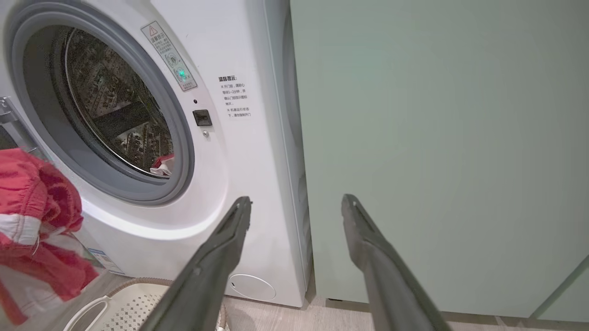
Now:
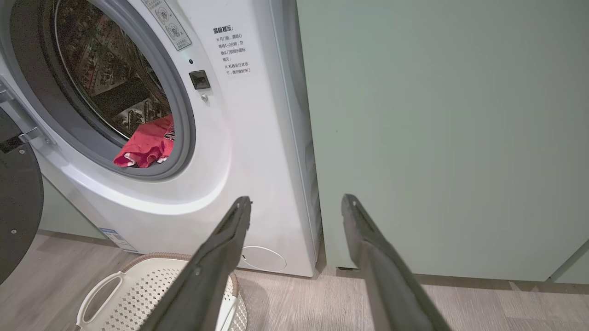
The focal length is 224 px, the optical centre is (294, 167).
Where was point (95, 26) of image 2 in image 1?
[102, 52]
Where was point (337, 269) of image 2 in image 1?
[327, 300]
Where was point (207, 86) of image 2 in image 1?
[209, 124]
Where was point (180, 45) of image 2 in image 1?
[186, 86]
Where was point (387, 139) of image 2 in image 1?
[374, 179]
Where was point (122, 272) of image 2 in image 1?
[108, 296]
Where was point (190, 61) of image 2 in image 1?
[195, 101]
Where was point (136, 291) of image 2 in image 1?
[120, 317]
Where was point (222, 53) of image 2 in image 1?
[225, 98]
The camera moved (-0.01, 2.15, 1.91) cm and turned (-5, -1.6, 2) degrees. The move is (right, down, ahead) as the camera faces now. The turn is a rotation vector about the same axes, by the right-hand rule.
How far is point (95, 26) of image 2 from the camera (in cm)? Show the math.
Same point in image 1: (102, 52)
Lens distortion: too large to triangulate
Depth by eye: about 50.3 cm
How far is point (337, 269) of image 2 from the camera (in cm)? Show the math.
Same point in image 1: (327, 300)
Lens distortion: small
Corrected for the turn = (327, 300) rotated by (5, 1.6, -2) degrees = (336, 274)
Parallax in y = 274 - 269 = 5 px, too small to triangulate
Depth by eye: about 56.9 cm
